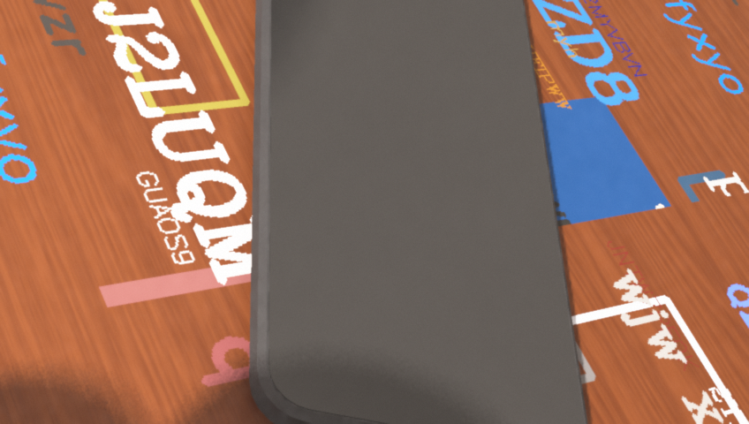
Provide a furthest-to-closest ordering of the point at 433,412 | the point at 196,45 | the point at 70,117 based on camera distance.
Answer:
1. the point at 196,45
2. the point at 70,117
3. the point at 433,412

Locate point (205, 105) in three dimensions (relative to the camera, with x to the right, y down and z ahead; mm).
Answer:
(-40, -25, 351)

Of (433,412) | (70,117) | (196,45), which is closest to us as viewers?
(433,412)

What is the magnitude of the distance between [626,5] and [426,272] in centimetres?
14.9

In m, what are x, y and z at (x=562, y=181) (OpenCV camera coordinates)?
(0.049, -0.008, 0.384)

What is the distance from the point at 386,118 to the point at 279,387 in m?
0.087

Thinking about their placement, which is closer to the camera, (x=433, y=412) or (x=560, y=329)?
(x=433, y=412)

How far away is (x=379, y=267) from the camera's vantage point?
329 mm

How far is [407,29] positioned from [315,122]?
4.9cm

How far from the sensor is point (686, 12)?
455mm

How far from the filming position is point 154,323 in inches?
12.07

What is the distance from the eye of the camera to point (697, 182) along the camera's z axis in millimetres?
406

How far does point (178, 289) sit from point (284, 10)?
3.51 inches

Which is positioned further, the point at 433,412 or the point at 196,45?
the point at 196,45

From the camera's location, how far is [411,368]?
0.315 m

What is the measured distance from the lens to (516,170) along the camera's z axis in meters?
0.367

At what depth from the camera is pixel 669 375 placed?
0.356 m

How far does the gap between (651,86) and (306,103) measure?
121mm

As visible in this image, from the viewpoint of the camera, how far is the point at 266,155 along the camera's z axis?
1.108 feet

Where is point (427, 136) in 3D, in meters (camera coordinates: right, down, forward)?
(0.013, -0.019, 0.362)

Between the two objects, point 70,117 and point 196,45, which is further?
point 196,45

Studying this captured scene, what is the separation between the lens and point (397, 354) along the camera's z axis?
1.037 feet
